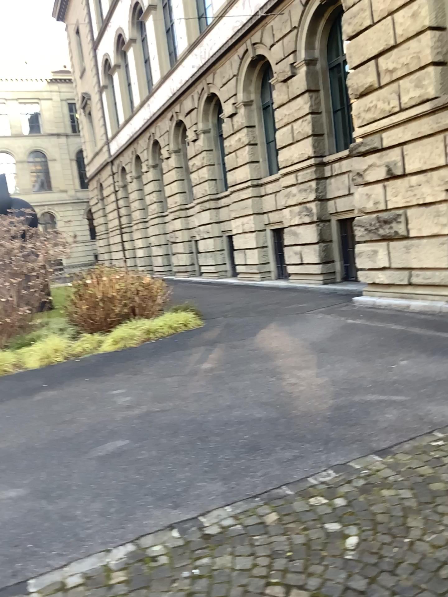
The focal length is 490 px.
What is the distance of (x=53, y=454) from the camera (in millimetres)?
4090

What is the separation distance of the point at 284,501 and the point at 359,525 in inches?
19.0

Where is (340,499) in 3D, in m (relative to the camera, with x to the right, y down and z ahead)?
(0.69, 1.21, 2.86)

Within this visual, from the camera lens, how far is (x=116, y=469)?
12.0 feet

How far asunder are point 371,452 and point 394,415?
26.9 inches

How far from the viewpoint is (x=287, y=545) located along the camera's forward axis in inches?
98.2

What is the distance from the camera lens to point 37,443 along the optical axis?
14.5 ft

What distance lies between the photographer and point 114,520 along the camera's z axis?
2916mm

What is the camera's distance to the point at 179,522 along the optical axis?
2824 millimetres

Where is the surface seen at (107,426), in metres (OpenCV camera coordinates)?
(-1.08, 1.26, 4.59)

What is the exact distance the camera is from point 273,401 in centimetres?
466

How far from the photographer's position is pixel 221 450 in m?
3.75

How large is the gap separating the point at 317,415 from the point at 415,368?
4.72 feet

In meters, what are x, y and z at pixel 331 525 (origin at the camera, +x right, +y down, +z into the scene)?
(0.58, 1.24, 2.62)

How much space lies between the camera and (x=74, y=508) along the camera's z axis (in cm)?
310
